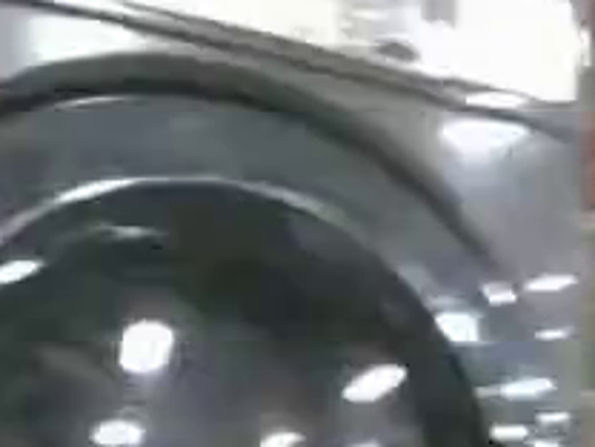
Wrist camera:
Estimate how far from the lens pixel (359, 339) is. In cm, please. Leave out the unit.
63.9
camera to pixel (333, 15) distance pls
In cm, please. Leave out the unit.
63.5
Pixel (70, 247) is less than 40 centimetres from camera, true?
no
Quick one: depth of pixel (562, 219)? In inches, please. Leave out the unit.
27.4
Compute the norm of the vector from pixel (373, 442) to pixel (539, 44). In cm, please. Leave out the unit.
32.0
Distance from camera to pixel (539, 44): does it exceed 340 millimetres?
yes
